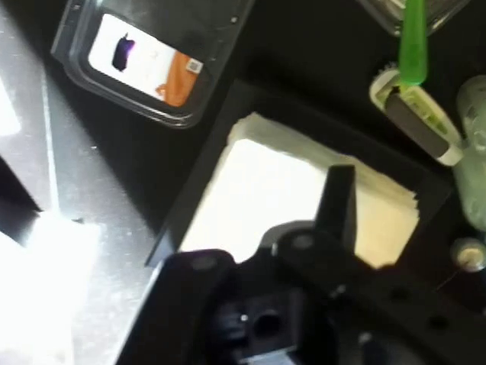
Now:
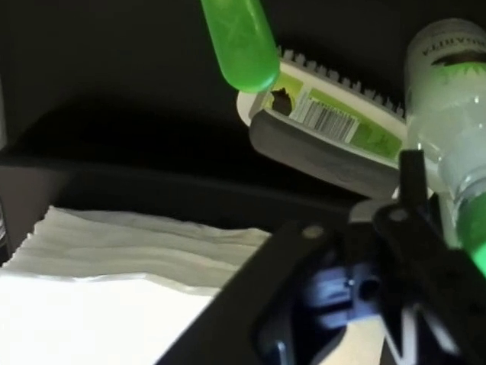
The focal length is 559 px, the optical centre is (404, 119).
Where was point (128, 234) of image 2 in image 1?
[294, 138]
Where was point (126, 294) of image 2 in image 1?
[298, 166]
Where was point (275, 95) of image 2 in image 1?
[393, 88]
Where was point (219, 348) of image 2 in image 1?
on the gripper
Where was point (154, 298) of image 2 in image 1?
[311, 172]
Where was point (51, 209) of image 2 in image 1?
[254, 113]
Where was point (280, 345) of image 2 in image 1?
on the gripper
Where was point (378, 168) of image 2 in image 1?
[441, 139]
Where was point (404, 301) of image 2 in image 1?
on the gripper
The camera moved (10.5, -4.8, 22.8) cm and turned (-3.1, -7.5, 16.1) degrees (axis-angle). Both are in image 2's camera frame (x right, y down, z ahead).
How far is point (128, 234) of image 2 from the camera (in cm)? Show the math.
In image 1: (294, 138)
Lens distortion: small
Corrected for the turn = (294, 138) rotated by (3.1, 7.5, -16.1) degrees = (373, 127)
Disparity in x = 373 − 128 = 245 px
Pixels from centre = 373 − 404 = -31 px
Depth = (focal length × move right − pixels from centre × move ahead) ÷ disparity = (559 × 10.5 − (-31) × 22.8) ÷ 245 = (5869.5 − (-706.8)) ÷ 245 = 6576.3 ÷ 245 = 26.8 cm
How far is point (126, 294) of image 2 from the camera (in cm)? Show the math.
In image 1: (298, 166)
Lens distortion: small
Corrected for the turn = (298, 166) rotated by (3.1, 7.5, -16.1) degrees = (384, 152)
Disparity in x = 384 − 126 = 258 px
Pixels from centre = 384 − 404 = -20 px
Depth = (focal length × move right − pixels from centre × move ahead) ÷ disparity = (559 × 10.5 − (-20) × 22.8) ÷ 258 = (5869.5 − (-456)) ÷ 258 = 6325.5 ÷ 258 = 24.5 cm
